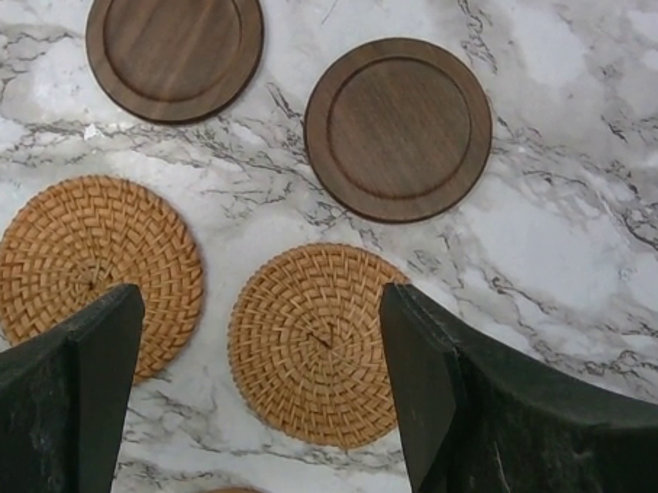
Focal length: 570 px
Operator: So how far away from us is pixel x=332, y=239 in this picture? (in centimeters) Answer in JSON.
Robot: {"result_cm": 28}
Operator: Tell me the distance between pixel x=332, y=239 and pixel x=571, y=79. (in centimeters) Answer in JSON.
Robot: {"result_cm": 14}
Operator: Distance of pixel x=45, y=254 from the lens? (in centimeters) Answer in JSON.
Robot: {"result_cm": 28}
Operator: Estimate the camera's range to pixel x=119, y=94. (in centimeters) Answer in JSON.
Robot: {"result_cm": 27}
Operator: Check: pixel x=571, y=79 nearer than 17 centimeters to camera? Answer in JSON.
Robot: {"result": false}
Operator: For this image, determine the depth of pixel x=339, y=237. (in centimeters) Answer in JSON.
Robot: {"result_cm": 28}
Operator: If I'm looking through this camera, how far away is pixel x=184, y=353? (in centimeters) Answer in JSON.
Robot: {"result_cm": 28}
